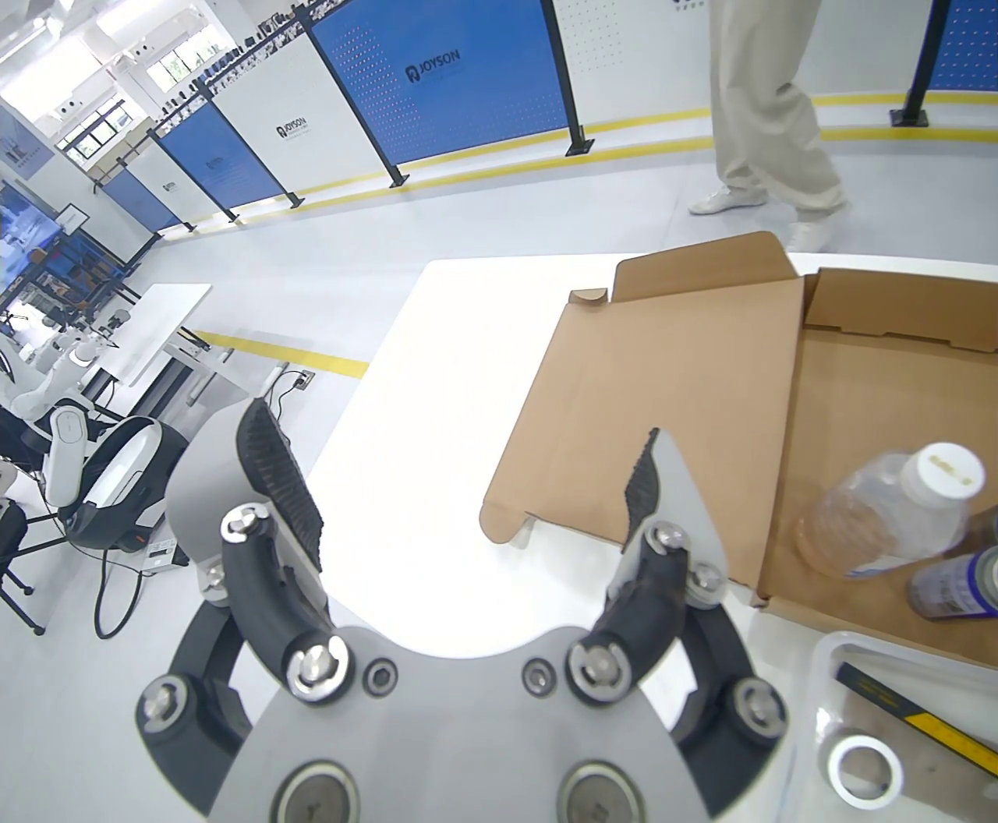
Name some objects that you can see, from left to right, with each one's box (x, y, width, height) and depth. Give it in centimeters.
white table: [99, 284, 113, 102]; 179.4 cm
white table: [309, 254, 689, 569]; 52.1 cm
open cardboard box: [480, 233, 518, 433]; 32.4 cm

